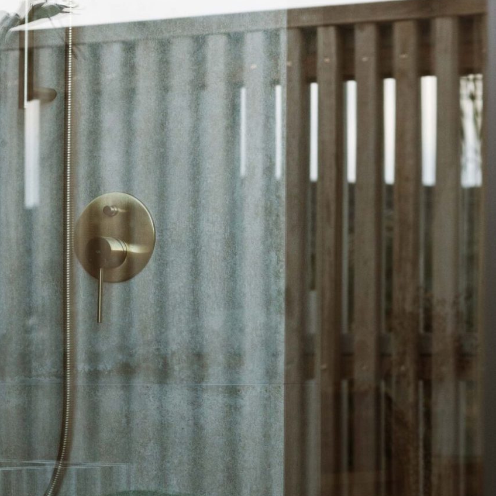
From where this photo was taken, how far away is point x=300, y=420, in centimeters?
306.6 centimeters, roughly.

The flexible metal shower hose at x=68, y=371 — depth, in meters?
3.237 meters from the camera.

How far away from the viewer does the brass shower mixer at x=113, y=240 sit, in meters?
Maybe 3.212 meters.

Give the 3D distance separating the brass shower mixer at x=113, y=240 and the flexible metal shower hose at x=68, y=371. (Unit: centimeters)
It's about 21.6 centimeters.

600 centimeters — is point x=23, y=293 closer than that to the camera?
yes

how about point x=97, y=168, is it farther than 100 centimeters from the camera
yes

